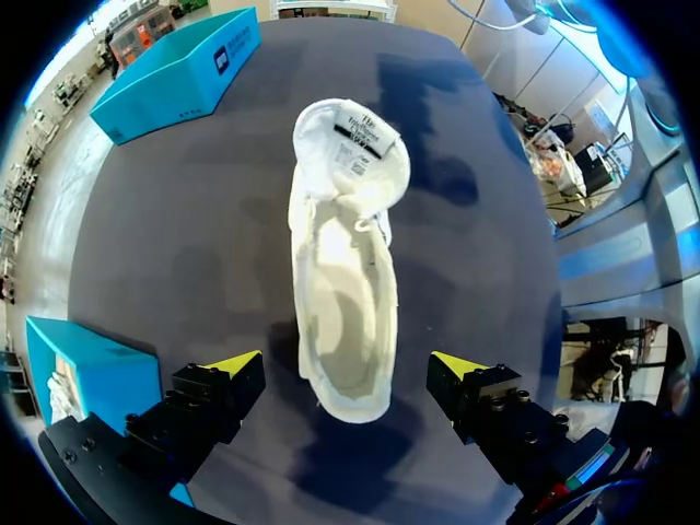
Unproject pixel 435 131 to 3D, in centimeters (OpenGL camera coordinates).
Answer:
(14.9, 23.1, -32.3)

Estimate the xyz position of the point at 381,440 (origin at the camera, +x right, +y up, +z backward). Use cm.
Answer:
(4.0, -20.7, -22.0)

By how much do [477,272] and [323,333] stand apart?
0.21 meters

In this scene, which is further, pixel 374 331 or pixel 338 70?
pixel 338 70

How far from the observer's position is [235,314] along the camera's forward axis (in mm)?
237

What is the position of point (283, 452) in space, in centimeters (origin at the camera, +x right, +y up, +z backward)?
(-7.8, -22.3, -20.6)

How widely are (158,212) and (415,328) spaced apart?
1.285ft

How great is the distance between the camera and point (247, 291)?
24.4 centimetres

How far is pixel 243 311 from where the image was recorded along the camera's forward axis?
0.24m

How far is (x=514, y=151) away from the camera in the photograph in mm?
343

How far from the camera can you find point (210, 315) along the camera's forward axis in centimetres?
23.3

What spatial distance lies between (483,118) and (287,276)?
1.637 ft

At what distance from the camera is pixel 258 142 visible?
0.945 ft

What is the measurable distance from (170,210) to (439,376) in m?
0.36

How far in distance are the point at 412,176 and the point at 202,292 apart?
31.3cm

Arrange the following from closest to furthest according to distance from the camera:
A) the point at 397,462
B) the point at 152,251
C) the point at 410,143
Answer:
the point at 397,462, the point at 152,251, the point at 410,143

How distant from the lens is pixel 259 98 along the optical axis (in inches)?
12.23

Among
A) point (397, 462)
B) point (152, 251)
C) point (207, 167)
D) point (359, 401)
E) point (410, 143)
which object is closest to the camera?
point (359, 401)

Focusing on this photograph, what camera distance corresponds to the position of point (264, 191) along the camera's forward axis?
27.2 centimetres

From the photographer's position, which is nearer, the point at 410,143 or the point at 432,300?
the point at 432,300

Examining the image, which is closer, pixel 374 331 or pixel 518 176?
pixel 374 331

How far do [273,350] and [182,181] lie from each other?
281 mm

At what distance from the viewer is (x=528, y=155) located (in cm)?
139.1
